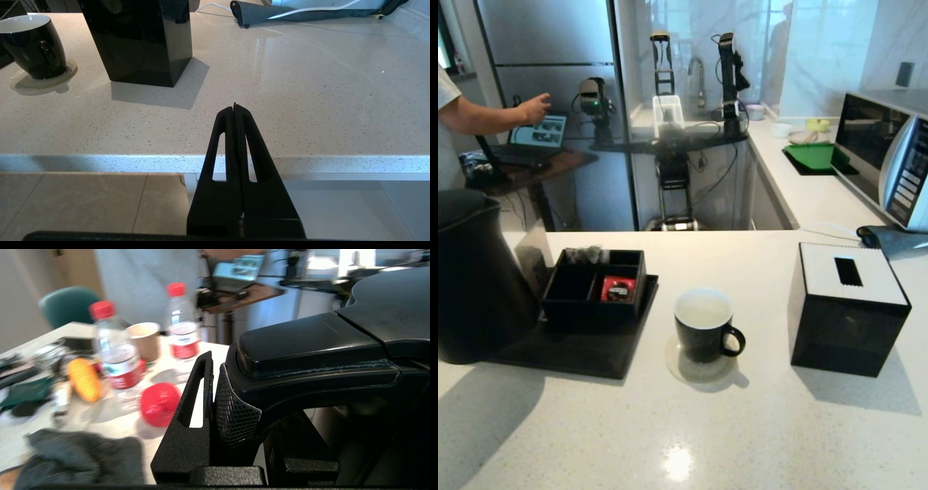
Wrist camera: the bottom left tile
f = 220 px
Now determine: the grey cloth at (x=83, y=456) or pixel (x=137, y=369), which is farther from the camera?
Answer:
Pixel (x=137, y=369).
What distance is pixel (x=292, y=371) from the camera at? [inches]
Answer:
About 2.7 in.
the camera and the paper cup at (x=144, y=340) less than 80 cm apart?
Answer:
Yes.
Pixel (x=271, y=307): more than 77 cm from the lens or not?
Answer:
Yes.
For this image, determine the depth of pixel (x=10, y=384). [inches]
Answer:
About 20.0 in.
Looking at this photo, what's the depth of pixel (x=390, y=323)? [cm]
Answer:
About 6.9 cm.
